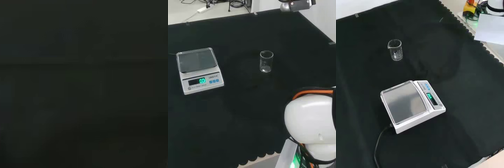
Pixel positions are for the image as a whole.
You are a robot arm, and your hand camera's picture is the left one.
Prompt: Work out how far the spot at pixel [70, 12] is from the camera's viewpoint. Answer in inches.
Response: 32.1 inches

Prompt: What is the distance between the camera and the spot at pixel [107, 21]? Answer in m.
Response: 0.825 metres

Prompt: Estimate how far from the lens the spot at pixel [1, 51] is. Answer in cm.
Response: 81.1 centimetres

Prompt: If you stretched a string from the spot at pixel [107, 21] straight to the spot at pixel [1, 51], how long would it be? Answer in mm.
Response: 178 millimetres

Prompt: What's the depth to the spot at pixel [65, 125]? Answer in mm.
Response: 695 millimetres

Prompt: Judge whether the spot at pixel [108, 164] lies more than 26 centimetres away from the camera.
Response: yes

